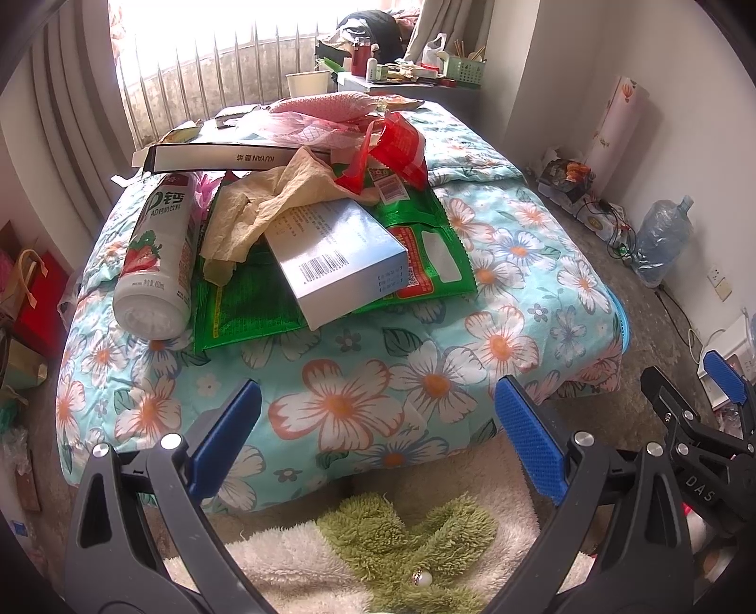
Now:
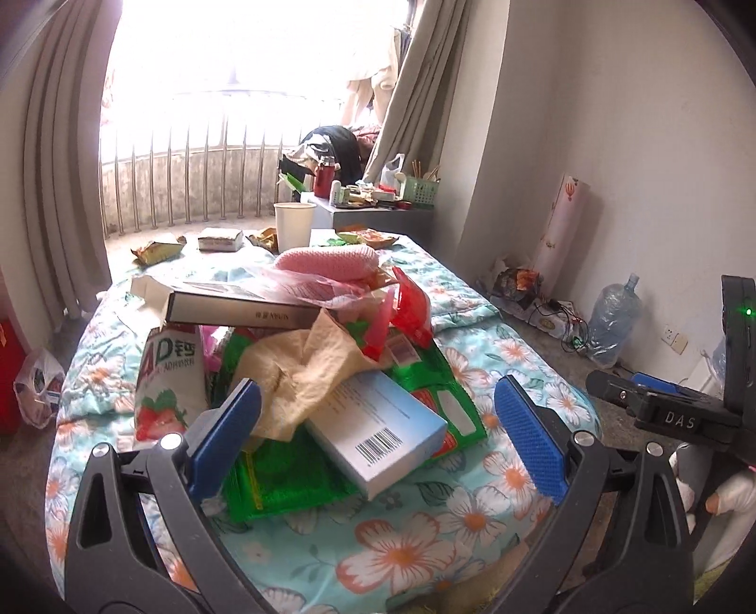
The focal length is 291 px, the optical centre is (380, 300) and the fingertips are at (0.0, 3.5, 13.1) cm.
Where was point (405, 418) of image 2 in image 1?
[360, 241]
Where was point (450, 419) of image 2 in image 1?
[431, 261]
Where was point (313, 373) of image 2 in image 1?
[276, 197]
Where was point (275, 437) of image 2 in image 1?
[228, 257]
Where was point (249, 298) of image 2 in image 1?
[231, 143]
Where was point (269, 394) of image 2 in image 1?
[232, 220]
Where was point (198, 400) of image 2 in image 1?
[176, 238]
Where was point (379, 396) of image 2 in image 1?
[342, 221]
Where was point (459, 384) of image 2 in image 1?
[454, 231]
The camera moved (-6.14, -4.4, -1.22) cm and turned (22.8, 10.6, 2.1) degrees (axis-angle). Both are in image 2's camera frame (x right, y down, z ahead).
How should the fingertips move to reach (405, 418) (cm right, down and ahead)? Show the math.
In image 1: (360, 241)
Lens distortion: small
With the camera's turn undone = (360, 241) rotated by (-22.8, -10.6, -2.1) degrees = (304, 361)
Parallax in x = 304 - 405 = -101 px
Pixels from centre = 304 - 380 = -76 px
Depth = (focal length · move right - pixels from centre · move ahead) / parallax = (291 · (-6.14) - (-76) · (-1.22)) / (-101) = (-1786.74 - 92.72) / (-101) = -1879.46 / (-101) = 18.6 cm
Right of the camera ≈ 1.7 cm
Down from the camera ≈ 8.1 cm
Offset = (right, down, depth) - fingertips = (1.7, 8.1, 18.6) - (0.0, 3.5, 13.1) = (1.7, 4.6, 5.5) cm
Would the fingertips close on that exact spot? no
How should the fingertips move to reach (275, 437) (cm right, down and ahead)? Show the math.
In image 1: (228, 257)
Lens distortion: significant, but it mostly cancels in the depth
With the camera's turn undone = (228, 257) rotated by (-22.8, -10.6, -2.1) degrees = (146, 385)
Parallax in x = 146 - 275 = -129 px
Pixels from centre = 146 - 380 = -234 px
Depth = (focal length · move right - pixels from centre · move ahead) / parallax = (291 · (-6.14) - (-234) · (-1.22)) / (-129) = (-1786.74 - 285.48) / (-129) = -2072.22 / (-129) = 16.1 cm
Right of the camera ≈ -6.7 cm
Down from the camera ≈ 8.7 cm
Offset = (right, down, depth) - fingertips = (-6.7, 8.7, 16.1) - (0.0, 3.5, 13.1) = (-6.7, 5.2, 3.0) cm
Would the fingertips close on that exact spot? no
